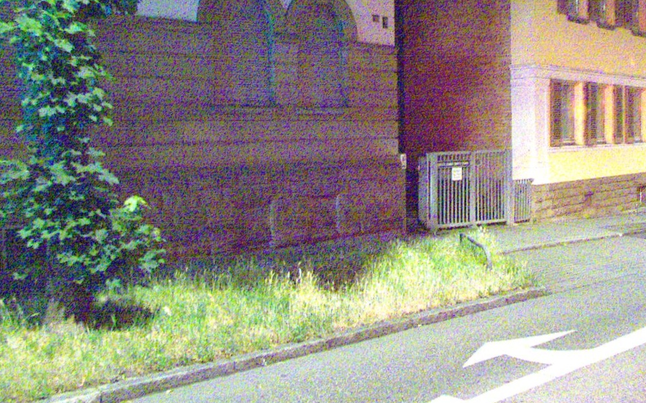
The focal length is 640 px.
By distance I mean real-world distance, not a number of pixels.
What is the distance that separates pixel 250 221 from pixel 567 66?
979 cm

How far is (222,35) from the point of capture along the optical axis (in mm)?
9067

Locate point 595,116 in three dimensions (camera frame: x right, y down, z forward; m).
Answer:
(6.83, -2.06, 16.27)

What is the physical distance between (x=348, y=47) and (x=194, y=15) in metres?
2.96

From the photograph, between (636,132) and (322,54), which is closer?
(322,54)

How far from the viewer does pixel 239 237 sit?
937 cm

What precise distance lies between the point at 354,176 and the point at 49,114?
672 cm

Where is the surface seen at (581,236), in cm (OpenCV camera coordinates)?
(490, 63, 1246)

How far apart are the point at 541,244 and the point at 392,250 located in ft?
15.0

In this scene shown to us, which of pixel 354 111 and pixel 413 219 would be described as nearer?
pixel 354 111

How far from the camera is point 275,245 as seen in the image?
9.77m

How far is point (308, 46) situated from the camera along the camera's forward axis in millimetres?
10195

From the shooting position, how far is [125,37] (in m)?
7.88

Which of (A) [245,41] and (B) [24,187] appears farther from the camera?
(A) [245,41]

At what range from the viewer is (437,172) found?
12333 mm

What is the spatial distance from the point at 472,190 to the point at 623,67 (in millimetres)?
5788

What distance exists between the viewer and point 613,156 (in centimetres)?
1745

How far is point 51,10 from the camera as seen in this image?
14.5ft

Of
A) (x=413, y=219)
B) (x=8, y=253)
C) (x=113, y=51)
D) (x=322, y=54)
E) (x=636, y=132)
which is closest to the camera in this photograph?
(x=8, y=253)

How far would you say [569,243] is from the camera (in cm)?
1186

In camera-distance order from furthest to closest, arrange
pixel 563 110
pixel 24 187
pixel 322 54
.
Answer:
pixel 563 110, pixel 322 54, pixel 24 187

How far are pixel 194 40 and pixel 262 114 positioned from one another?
1494 millimetres

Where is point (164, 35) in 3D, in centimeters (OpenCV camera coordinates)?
(-209, -211, 824)
